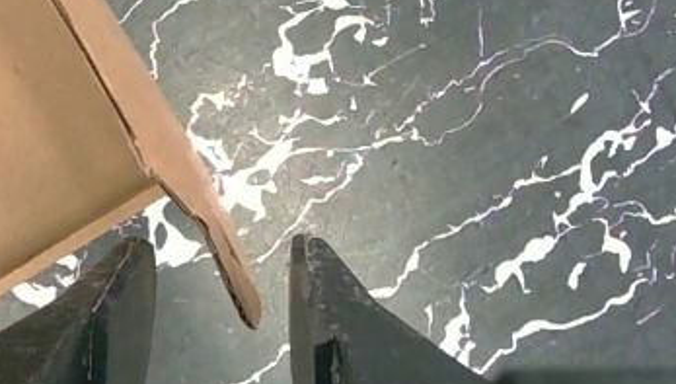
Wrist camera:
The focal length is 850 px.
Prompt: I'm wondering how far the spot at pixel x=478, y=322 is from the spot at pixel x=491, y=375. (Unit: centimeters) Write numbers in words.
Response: two centimetres

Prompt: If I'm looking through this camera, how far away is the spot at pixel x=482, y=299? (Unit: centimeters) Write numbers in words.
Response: thirty-four centimetres

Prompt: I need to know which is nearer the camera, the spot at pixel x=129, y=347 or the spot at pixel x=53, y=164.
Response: the spot at pixel x=129, y=347

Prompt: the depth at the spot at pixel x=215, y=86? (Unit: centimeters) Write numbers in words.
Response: thirty-two centimetres

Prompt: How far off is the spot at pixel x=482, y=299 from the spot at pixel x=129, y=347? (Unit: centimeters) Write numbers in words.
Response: twenty-four centimetres

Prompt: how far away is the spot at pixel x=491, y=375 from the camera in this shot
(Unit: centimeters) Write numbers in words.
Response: thirty-four centimetres

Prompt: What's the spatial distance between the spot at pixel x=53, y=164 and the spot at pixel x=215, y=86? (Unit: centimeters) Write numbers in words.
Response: seven centimetres

